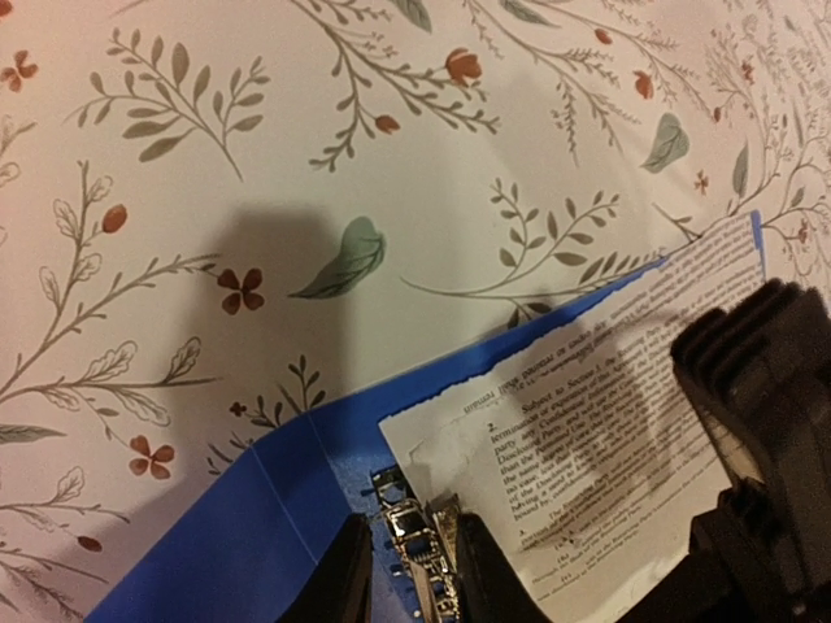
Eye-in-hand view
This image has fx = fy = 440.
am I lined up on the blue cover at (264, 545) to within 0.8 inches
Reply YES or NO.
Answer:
NO.
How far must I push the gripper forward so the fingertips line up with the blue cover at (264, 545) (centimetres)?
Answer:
0.8 centimetres.
